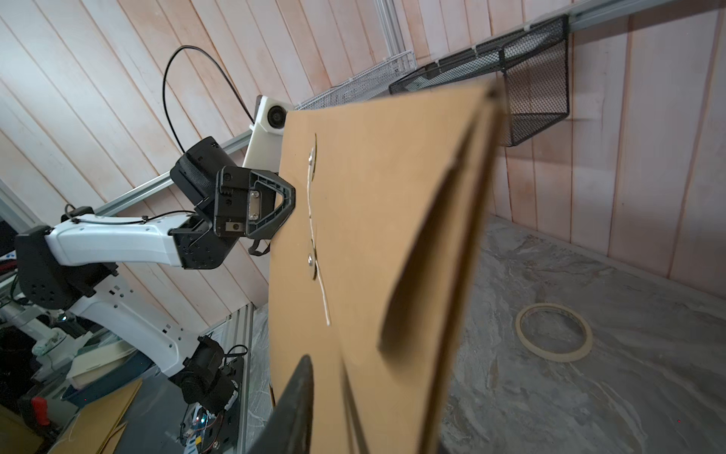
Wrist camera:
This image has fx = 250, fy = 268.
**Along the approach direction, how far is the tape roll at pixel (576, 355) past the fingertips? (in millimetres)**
181 mm

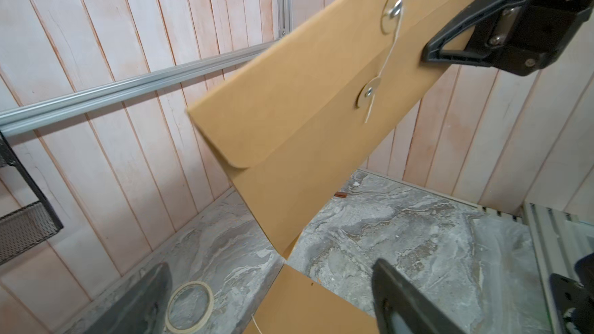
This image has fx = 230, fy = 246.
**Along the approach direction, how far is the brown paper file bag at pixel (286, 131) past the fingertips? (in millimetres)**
33 mm

